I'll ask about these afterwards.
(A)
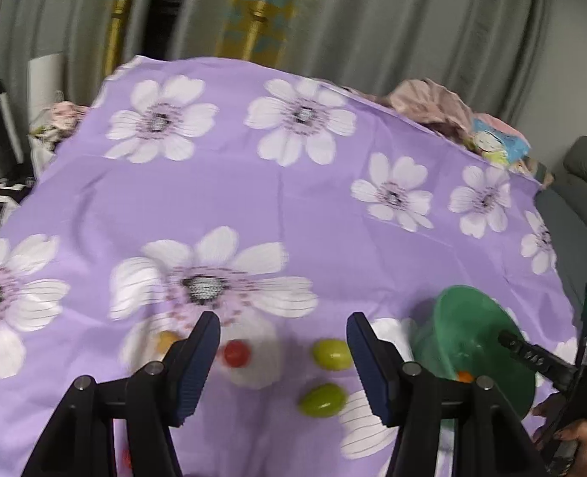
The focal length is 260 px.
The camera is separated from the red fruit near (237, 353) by 22.0 centimeters.
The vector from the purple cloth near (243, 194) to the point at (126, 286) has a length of 26.7 centimeters.
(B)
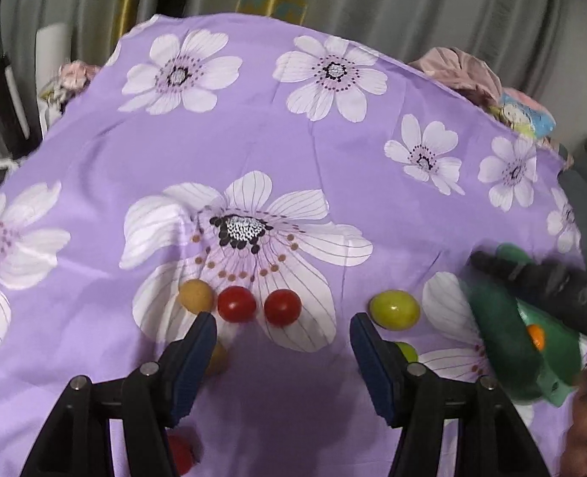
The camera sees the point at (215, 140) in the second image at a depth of 36.6 centimeters.
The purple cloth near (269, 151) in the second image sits 37.5 centimeters from the camera.
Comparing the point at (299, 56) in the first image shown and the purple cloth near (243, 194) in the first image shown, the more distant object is the point at (299, 56) in the first image shown.
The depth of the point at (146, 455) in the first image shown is 3.6 centimeters.
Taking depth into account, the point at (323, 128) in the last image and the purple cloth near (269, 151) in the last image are 17.5 centimeters apart.
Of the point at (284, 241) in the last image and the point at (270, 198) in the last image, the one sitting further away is the point at (270, 198) in the last image.
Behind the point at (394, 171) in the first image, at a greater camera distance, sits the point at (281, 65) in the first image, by 24.7 centimeters.
